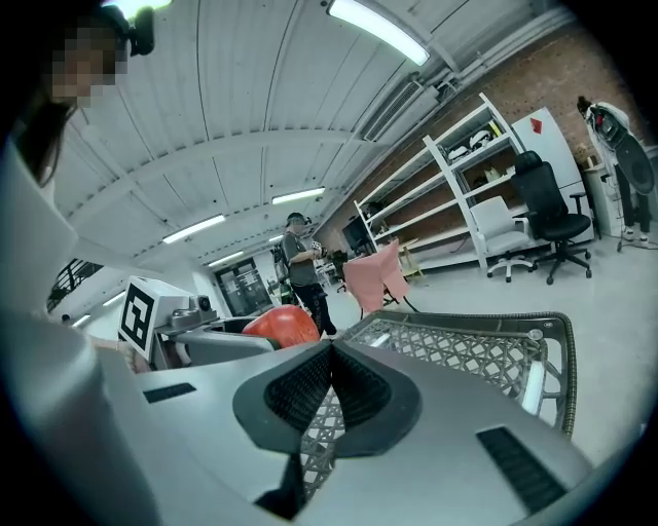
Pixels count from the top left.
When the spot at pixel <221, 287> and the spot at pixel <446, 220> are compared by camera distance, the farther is the spot at pixel <221, 287>.
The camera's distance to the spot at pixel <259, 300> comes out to 500 cm.
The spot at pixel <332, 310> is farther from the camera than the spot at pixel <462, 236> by 113 cm.
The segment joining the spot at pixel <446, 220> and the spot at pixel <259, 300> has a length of 568 cm.
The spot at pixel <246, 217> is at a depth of 338 cm.
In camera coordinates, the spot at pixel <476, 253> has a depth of 184 cm.
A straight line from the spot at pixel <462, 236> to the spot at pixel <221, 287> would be 668 cm long.
